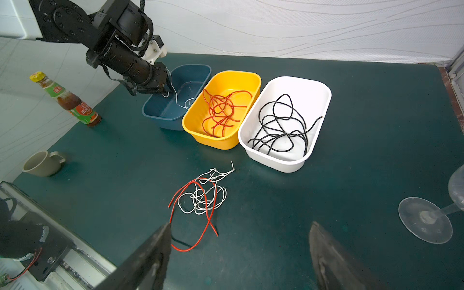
Depth-wise, along the approach, the white bin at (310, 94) lies in front of the fingers by 39.9 centimetres.
Laterally, the white bin lies away from the gripper tips by 20.3 centimetres right.
